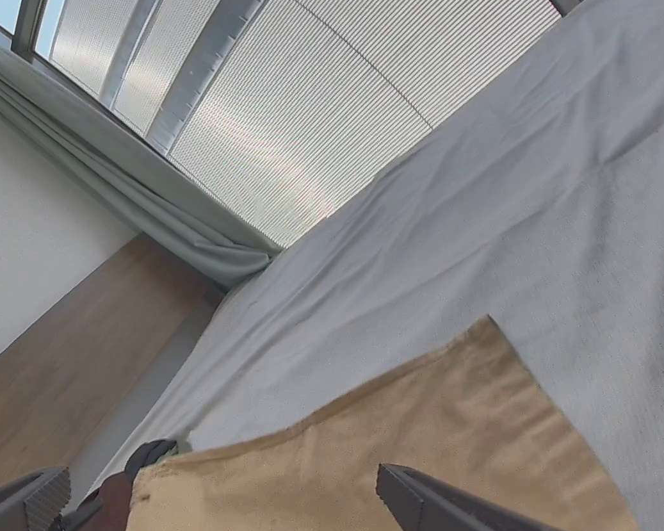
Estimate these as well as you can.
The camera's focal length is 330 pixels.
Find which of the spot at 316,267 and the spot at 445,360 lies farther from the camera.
Comparing the spot at 316,267 with the spot at 445,360, the object at greater depth is the spot at 316,267.
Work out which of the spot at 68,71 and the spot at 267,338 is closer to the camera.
Out of the spot at 68,71 and the spot at 267,338, closest to the camera is the spot at 267,338.
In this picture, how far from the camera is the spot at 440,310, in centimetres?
The z-distance from the camera to the spot at 440,310 is 34.0 cm.
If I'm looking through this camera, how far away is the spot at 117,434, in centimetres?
In camera coordinates, the spot at 117,434 has a depth of 78.1 cm.
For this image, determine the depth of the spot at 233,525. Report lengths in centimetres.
From the lens, the spot at 233,525 is about 24.6 cm away.
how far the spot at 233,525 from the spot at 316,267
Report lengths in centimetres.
The 3D distance between the spot at 233,525 and the spot at 316,267 comes to 57.7 cm.
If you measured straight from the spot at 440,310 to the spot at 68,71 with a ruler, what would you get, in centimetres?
The real-world distance between the spot at 440,310 and the spot at 68,71 is approximately 171.0 cm.
